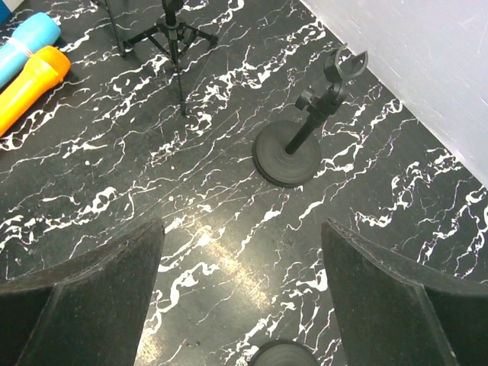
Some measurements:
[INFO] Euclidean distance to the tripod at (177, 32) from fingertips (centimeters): 38.3
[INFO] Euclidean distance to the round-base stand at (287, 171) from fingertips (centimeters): 33.8
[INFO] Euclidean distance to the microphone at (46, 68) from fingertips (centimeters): 44.5
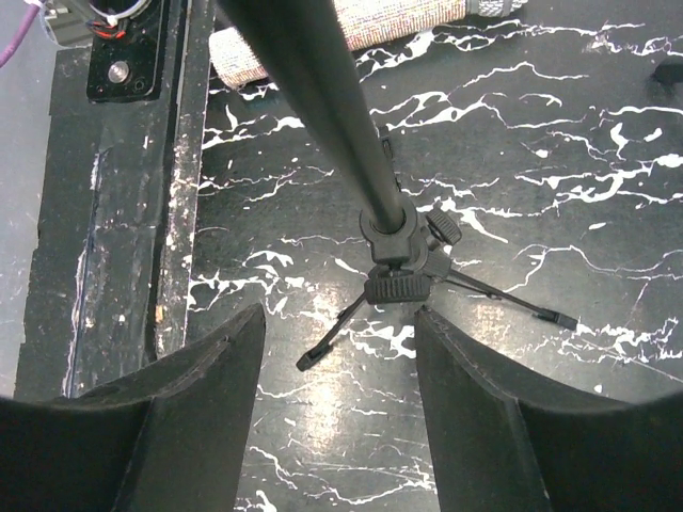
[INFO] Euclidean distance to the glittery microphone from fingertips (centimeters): 23.1
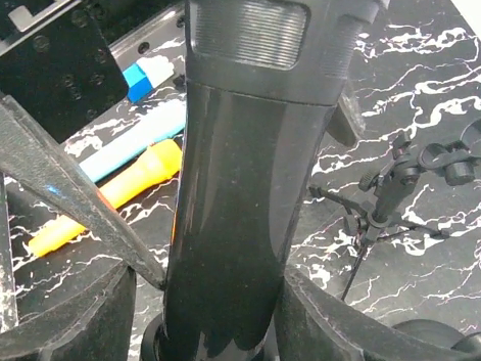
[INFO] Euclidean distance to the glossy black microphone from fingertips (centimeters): 8.9
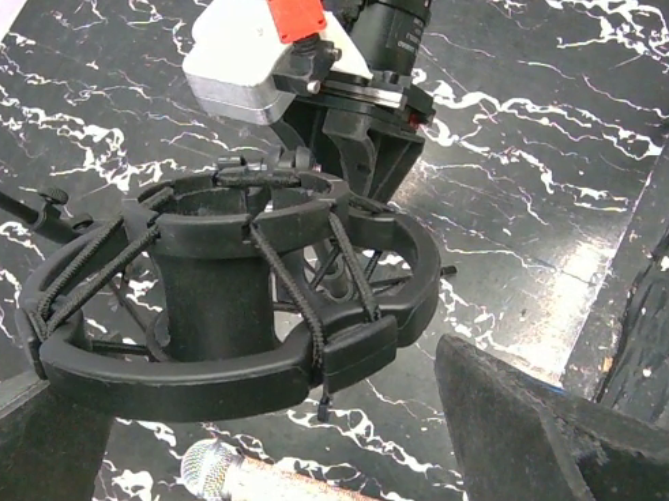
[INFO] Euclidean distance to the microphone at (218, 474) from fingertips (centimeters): 32.9
